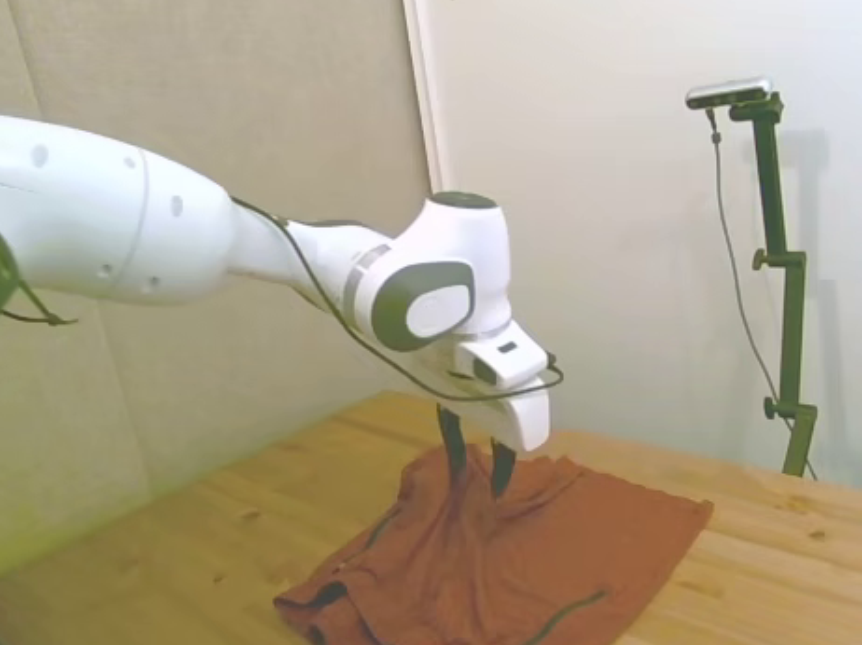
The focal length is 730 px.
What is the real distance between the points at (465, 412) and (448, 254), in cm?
20.9
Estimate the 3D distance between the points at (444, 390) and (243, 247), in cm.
28.3
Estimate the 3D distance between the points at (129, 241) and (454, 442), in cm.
47.6
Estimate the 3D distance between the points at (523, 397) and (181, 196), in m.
0.372
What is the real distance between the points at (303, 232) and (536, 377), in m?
0.269
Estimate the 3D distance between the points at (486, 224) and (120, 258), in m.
0.320
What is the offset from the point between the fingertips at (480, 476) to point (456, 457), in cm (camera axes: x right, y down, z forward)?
-2.9, -2.0, 1.2
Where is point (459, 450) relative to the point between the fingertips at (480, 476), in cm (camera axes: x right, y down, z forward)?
-2.5, -2.8, 1.2
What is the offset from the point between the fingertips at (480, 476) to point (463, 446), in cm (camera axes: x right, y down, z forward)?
-2.0, -3.2, 1.5
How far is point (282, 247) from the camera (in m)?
0.674
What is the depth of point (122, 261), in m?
0.476
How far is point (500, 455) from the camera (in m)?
0.791
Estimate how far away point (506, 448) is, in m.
0.792
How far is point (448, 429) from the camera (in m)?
0.856
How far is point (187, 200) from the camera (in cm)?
48.6
